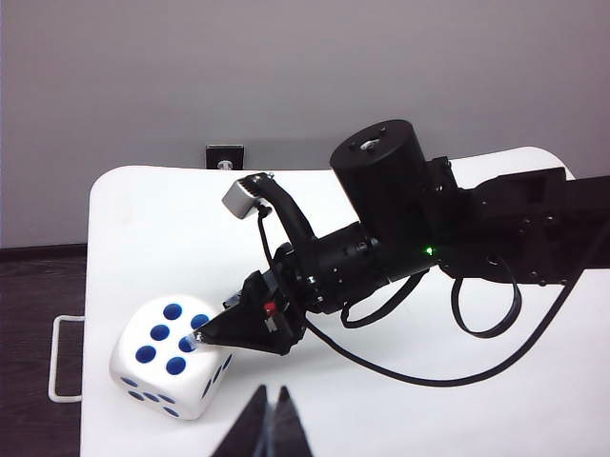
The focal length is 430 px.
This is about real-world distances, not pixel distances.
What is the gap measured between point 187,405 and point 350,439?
0.161m

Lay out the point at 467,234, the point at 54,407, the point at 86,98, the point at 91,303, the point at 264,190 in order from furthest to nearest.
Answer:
the point at 54,407
the point at 86,98
the point at 91,303
the point at 264,190
the point at 467,234

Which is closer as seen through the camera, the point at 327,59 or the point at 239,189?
the point at 239,189

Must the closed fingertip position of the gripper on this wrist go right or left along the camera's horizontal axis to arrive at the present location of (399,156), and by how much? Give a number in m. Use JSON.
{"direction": "right", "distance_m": 0.061}

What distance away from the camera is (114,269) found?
46.9 cm

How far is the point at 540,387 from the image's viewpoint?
0.479 metres

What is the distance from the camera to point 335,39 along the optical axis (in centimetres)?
84.6

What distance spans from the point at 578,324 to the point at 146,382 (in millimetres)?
501

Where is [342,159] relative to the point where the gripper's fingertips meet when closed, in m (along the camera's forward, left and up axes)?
(0.182, -0.028, 0.083)

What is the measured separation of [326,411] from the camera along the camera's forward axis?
1.384 ft

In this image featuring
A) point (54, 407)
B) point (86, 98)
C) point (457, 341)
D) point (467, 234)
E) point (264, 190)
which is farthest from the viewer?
point (54, 407)

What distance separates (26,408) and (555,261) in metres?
1.160

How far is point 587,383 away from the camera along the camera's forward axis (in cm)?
49.1

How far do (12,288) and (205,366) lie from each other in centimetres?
107.0

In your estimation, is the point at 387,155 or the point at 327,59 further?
the point at 327,59

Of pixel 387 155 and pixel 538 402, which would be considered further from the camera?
pixel 538 402

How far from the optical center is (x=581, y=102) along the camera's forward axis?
1146 millimetres

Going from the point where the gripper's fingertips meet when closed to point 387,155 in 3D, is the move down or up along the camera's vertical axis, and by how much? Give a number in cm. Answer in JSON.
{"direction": "up", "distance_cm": 8.1}

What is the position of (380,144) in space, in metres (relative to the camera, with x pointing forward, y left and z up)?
(0.268, -0.042, 0.053)

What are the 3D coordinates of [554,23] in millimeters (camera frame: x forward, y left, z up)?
(922, -513, 439)

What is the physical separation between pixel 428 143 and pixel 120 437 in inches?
39.22

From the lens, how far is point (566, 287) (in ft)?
0.877

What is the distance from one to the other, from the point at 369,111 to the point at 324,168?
0.203 metres

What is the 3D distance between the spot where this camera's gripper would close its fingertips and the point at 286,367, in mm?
361

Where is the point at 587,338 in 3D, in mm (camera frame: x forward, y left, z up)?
(528, -334, -133)

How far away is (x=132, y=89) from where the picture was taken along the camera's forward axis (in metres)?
0.838

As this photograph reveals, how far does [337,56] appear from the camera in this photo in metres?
0.878
